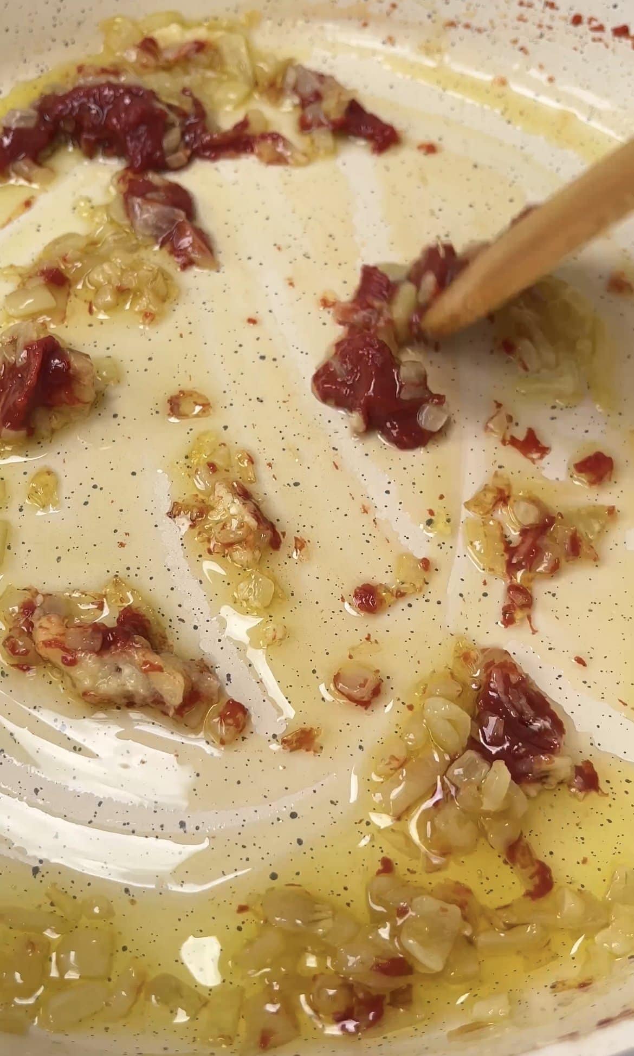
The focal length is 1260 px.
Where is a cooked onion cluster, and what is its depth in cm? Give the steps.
Pixel: (476, 764)
Edge pixels: (442, 866), (503, 653)
Apparent size = sqrt((503 - 442)^2 + (866 - 653)^2) = 222 px
Actual size ≈ 3.4 cm
Distance from the camera = focal length * actual size / apparent size = 1260 * 3.4 / 222 = 19.3 cm
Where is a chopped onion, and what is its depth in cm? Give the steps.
Pixel: (430, 932)
Edge pixels: (422, 971), (437, 899)
Apparent size = sqrt((437 - 422)^2 + (971 - 899)^2) = 74 px
Actual size ≈ 1.1 cm
Distance from the camera = focal length * actual size / apparent size = 1260 * 1.1 / 74 = 18.7 cm
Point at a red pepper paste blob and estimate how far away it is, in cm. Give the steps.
Pixel: (112, 122)
Edge pixels: (37, 105), (164, 133)
Apparent size = sqrt((164 - 37)^2 + (133 - 105)^2) = 130 px
Actual size ≈ 2.5 cm
Distance from the camera = focal length * actual size / apparent size = 1260 * 2.5 / 130 = 24.2 cm
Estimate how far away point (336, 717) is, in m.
0.200
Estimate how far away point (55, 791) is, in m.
0.196
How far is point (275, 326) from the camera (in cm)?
22.9
